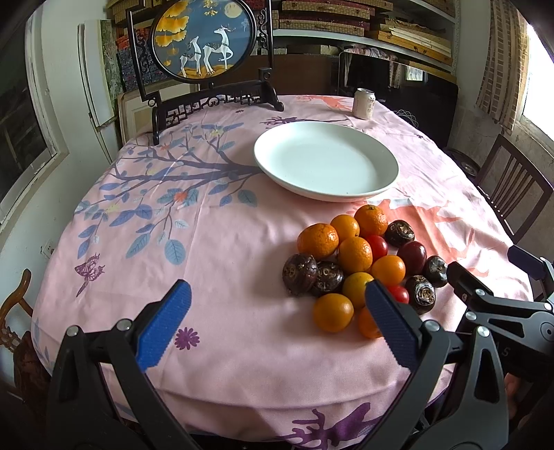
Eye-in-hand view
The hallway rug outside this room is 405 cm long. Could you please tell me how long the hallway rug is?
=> 405 cm
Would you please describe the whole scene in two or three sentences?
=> A table covered with a pink cloth stands in a room, with a pile of orange, red and dark round fruit-like items beside an empty white dish. A decorative round panel on a dark stand and a small can are towards the back, in front of shelves holding stacked items. Black gripper parts with blue pads reach in from the bottom and right of the view.
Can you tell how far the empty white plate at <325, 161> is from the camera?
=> The depth is 36.6 cm.
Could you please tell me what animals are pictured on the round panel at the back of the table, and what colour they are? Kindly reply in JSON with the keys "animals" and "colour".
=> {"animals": "deer", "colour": "white"}
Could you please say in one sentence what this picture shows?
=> It shows black gripper parts with blue pads over a table with a pink patterned cloth, where colourful round fruit lies near an empty white dish.
